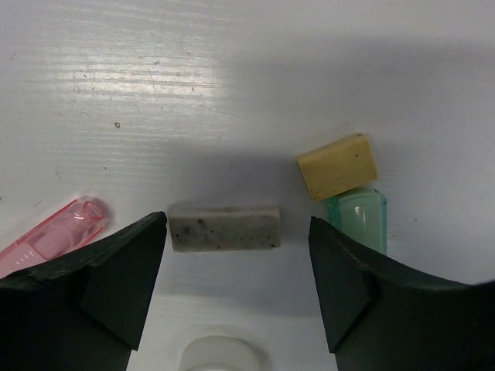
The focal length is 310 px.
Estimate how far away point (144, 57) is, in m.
0.134
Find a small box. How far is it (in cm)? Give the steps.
Position in the image: (339, 166)
Endpoints: (305, 179), (372, 154)
Size in the image = √((372 − 305)² + (179 − 154)²) = 72 px
True size ≈ 3.2 cm
Depth = focal length × true size ÷ size in the image = 310 × 3.2 ÷ 72 = 13.8 cm
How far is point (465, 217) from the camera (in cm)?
15.6
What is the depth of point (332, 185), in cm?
14.0
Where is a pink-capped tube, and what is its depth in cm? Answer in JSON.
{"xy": [73, 227], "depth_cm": 15.1}
